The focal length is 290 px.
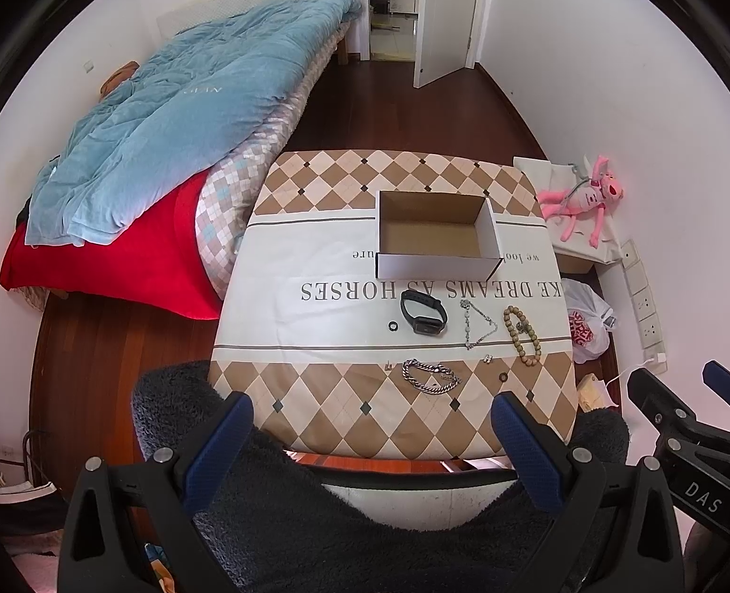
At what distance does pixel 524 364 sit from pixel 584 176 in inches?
34.78

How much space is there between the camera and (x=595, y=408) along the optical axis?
63.3 cm

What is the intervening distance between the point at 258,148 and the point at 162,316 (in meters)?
0.72

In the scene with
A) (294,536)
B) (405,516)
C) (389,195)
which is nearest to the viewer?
(294,536)

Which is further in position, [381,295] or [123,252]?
[123,252]

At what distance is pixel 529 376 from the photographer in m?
0.37

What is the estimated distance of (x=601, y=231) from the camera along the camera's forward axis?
29.22 inches

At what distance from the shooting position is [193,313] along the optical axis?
2.206 ft

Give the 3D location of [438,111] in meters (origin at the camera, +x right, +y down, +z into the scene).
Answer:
(0.416, -1.077, 1.399)

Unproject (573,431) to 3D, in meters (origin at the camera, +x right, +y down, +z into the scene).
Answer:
(0.333, 0.212, 0.336)

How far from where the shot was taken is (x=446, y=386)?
1.207 ft

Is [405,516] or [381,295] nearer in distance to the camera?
[405,516]

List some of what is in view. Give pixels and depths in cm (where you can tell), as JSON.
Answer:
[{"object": "silver chain bracelet", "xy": [430, 376]}, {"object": "black watch", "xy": [423, 312], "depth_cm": 41.6}, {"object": "table", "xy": [321, 413], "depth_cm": 35.9}, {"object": "wooden bead bracelet", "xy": [523, 335]}, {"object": "open white cardboard box", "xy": [437, 234], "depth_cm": 47.1}, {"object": "blue duvet", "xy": [179, 116], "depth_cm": 42.3}]

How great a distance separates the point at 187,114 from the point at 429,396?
0.69 metres

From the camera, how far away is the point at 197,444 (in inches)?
2.83

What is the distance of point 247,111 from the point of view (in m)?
0.52

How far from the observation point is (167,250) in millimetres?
502

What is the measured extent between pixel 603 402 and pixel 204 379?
1.04 metres
